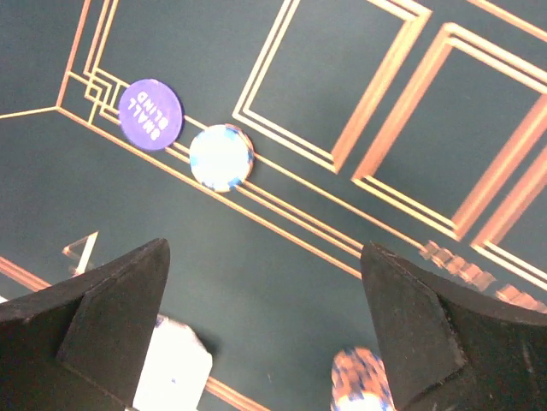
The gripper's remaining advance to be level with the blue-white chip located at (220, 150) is 8.2cm.
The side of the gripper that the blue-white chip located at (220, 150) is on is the left.
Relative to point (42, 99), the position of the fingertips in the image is lower.
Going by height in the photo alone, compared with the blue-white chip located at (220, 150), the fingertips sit lower.
